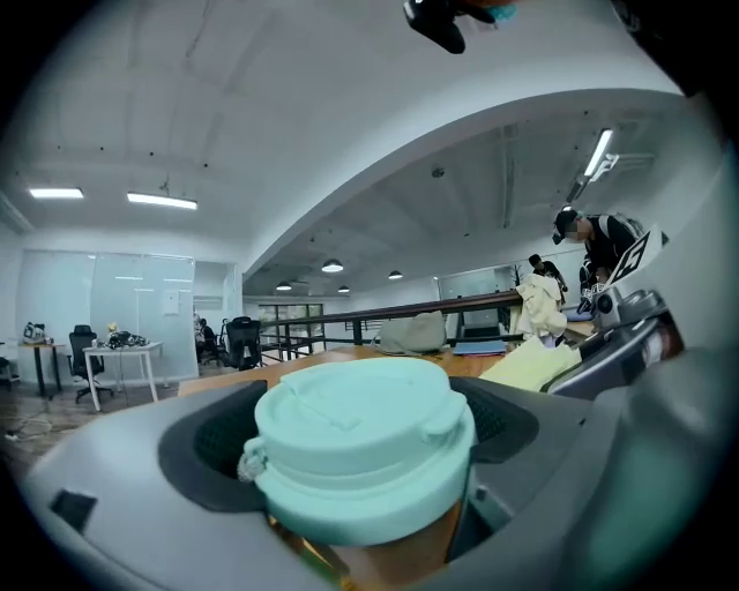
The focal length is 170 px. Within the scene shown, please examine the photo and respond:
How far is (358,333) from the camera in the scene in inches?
53.11

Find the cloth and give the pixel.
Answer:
(529, 363)

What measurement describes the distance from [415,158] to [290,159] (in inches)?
89.79

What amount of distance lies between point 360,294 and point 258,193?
15.473 ft

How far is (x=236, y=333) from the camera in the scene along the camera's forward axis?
2.058 metres

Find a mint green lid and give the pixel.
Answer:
[361,444]

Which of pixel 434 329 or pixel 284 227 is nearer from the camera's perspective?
pixel 434 329

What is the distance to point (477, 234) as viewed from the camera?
493.8cm

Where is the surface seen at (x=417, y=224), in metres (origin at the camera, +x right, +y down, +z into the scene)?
(1.579, -2.166, 4.984)

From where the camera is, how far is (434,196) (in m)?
3.734

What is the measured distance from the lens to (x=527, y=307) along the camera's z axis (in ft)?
2.031

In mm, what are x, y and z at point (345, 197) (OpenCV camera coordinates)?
(-199, -986, 1621)

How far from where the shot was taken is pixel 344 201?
5.468ft

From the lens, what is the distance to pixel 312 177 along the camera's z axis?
5.981 ft

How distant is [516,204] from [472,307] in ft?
16.234

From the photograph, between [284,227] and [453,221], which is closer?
[284,227]

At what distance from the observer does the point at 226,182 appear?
2.458 metres

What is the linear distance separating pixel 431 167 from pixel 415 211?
4.990 ft

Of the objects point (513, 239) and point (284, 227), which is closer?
point (284, 227)
